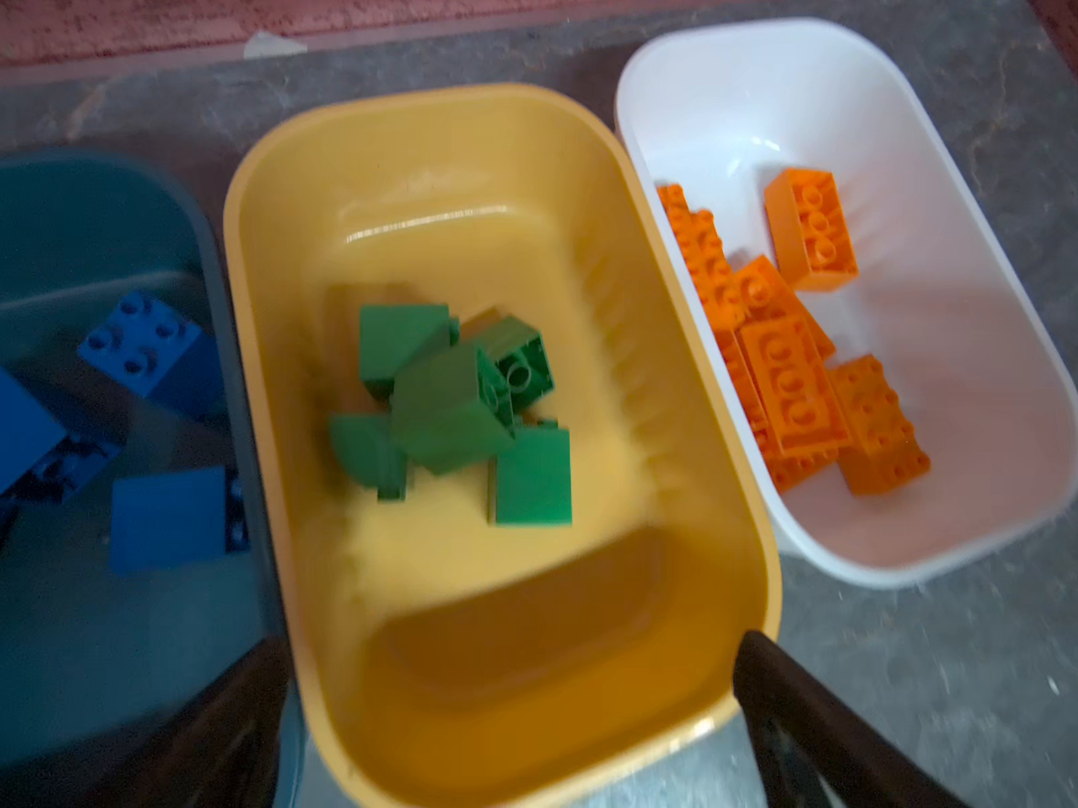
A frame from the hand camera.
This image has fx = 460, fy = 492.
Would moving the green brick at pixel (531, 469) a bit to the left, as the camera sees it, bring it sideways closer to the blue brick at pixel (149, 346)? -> yes
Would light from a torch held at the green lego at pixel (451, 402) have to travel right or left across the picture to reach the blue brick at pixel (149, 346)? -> left
